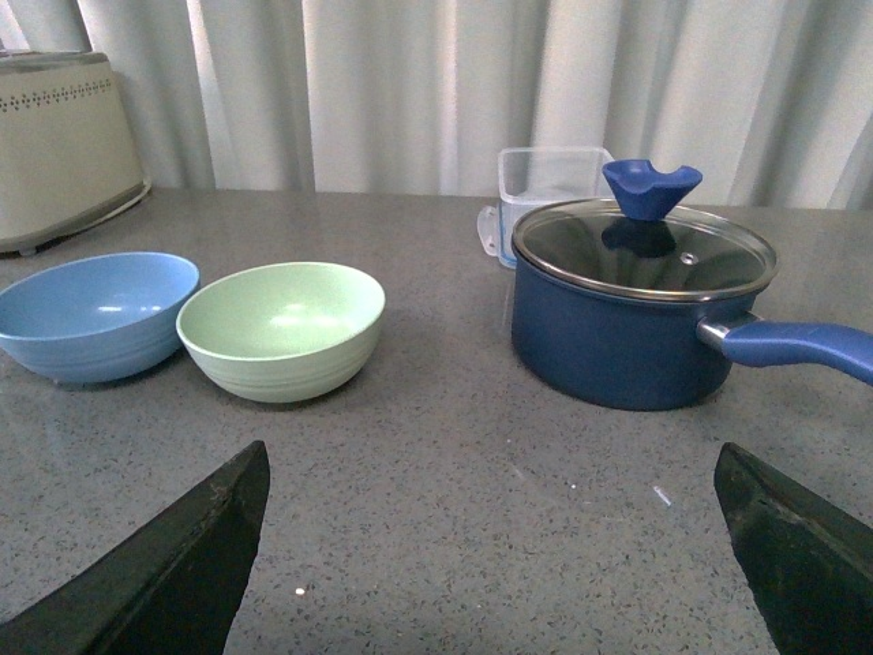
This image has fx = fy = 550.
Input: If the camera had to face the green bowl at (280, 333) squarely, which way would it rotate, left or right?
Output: left
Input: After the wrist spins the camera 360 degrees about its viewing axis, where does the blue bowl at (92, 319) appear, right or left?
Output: left
